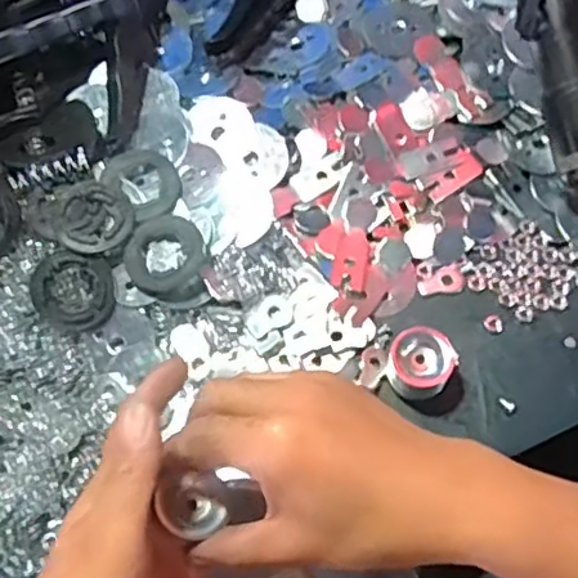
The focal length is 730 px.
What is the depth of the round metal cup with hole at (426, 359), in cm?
41.8
